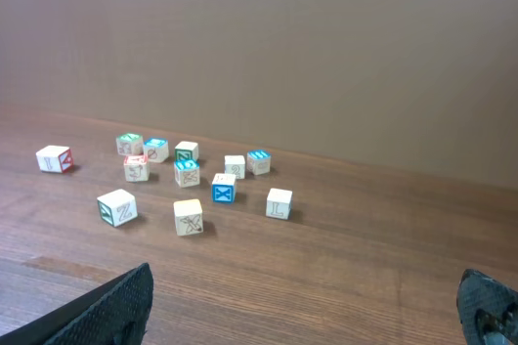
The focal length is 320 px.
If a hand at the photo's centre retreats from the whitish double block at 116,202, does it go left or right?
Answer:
right
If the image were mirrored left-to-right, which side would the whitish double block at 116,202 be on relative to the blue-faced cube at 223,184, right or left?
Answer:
right
